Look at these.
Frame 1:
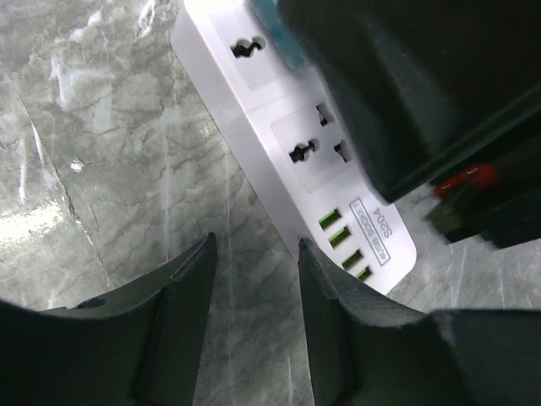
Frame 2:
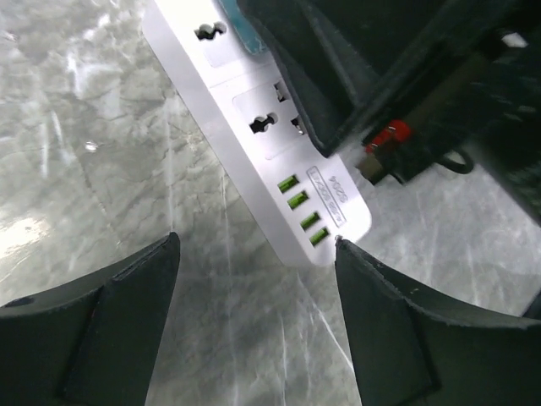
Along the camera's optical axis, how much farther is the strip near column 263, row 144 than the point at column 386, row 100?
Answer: The gap is 7 centimetres.
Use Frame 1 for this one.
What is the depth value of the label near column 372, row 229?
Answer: The camera is 15 centimetres from the label near column 372, row 229.
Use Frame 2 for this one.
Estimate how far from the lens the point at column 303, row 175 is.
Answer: 17 centimetres.
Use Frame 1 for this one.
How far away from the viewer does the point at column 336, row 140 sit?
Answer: The point at column 336, row 140 sits about 15 centimetres away.
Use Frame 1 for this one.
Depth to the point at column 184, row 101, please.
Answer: Maybe 16 centimetres.
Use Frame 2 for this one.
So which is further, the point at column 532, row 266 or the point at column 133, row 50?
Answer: the point at column 532, row 266
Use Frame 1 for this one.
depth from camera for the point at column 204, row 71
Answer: Somewhere near 14 centimetres.
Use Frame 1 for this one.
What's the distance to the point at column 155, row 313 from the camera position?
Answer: The point at column 155, row 313 sits about 7 centimetres away.
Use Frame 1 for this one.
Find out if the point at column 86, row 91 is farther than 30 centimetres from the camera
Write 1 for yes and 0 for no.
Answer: 0
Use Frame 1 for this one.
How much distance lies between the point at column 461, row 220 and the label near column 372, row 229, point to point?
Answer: ~7 centimetres
